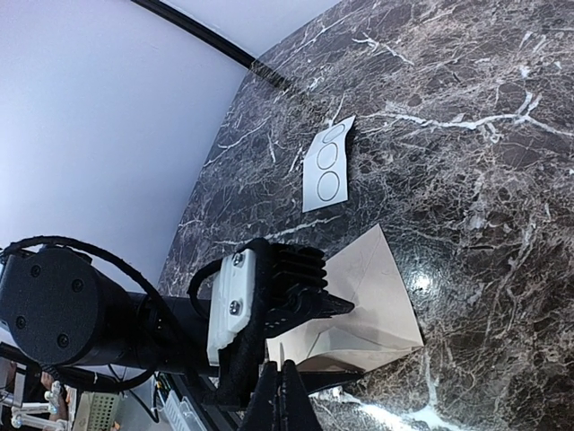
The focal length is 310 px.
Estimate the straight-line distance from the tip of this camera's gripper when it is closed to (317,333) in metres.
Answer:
0.174

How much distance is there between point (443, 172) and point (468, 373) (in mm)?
148

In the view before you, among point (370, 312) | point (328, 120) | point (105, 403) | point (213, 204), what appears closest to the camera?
point (370, 312)

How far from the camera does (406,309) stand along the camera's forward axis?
199 mm

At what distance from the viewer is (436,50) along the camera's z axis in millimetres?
263

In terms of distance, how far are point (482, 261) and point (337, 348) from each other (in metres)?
0.128

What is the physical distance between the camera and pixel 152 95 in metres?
0.728

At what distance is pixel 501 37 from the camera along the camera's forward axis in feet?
0.648

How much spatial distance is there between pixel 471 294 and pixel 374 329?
3.06 inches

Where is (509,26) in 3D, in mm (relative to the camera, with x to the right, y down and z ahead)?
(215, -176, 192)

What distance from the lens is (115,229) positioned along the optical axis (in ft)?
2.245

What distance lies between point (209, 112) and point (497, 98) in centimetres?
74.5

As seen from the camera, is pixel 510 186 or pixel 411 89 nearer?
pixel 510 186

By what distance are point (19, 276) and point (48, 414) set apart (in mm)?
1362

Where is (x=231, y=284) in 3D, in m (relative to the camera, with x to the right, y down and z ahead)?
(-0.022, 0.032, 0.144)

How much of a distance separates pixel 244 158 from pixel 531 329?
50.4 cm

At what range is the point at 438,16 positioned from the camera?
0.903ft

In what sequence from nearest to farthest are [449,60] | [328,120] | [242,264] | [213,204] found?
[242,264] → [449,60] → [328,120] → [213,204]

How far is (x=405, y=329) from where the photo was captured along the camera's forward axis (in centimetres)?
19.2

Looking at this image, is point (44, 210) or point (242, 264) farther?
point (44, 210)

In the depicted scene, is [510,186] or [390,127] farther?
[390,127]

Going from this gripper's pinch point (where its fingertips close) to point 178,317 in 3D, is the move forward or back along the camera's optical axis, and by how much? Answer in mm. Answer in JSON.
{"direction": "forward", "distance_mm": 91}

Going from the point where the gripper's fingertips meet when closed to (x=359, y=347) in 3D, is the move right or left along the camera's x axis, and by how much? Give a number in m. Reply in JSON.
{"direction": "right", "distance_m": 0.061}

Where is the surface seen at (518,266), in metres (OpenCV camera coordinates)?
(0.146, 0.030, 0.146)

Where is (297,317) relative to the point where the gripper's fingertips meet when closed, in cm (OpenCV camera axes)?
(0.8, -0.9, 3.2)

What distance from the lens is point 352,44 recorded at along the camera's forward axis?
0.405 meters

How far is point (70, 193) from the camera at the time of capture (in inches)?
24.62
